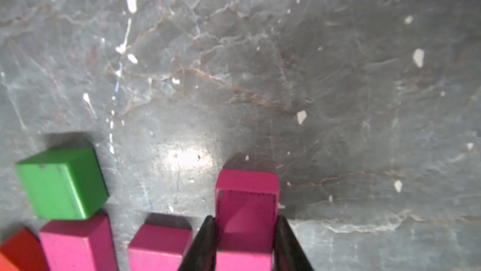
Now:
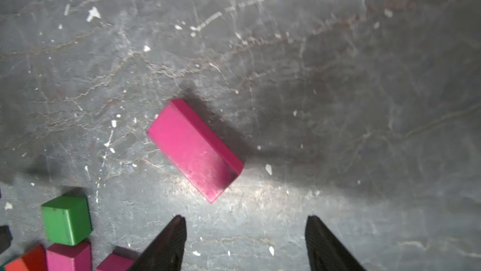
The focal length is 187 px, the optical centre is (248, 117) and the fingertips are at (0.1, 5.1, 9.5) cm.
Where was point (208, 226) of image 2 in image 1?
[302, 165]
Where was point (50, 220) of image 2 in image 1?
[37, 185]
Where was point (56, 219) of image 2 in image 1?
[49, 182]
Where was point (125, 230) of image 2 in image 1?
[164, 189]
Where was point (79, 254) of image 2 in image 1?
[95, 230]
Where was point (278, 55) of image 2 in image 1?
out of view
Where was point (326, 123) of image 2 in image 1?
out of view
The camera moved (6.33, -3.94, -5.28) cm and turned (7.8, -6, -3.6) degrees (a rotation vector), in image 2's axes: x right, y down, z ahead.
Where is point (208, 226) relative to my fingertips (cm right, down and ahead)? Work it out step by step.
Same point in image 1: (302, 165)
Lens distortion: small
Without the rotation = (302, 165) rotated by (-7.8, 6, 3.6) degrees = (323, 200)
Disparity in x = 323 − 208 = 115 px
Pixels from centre = 323 − 248 = 75 px
Depth = (focal length × move right − pixels from centre × move ahead) / disparity = (187 × 6.33 − 75 × (-5.28)) / 115 = (1183.71 − (-396)) / 115 = 1579.71 / 115 = 13.7 cm
Right of the camera ≈ -2.9 cm
Down from the camera ≈ 7.5 cm
From the fingertips = (right, down, depth) − fingertips = (-2.9, 7.5, 13.7) − (0.1, 5.1, 9.5) = (-3.0, 2.4, 4.2) cm
Would the fingertips close on that exact spot? no
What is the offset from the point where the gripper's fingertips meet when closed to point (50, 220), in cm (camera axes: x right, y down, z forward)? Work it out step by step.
Same point in image 1: (37, 185)
Lens distortion: small, but non-square pixels can throw off triangulation
Depth by eye ≈ 14.9 cm
Right of the camera ≈ -15.8 cm
Down from the camera ≈ 7.7 cm
From the fingertips = (right, down, depth) − fingertips = (-15.8, 7.7, 14.9) − (0.1, 5.1, 9.5) = (-15.9, 2.6, 5.4) cm
Would the fingertips close on that exact spot? no
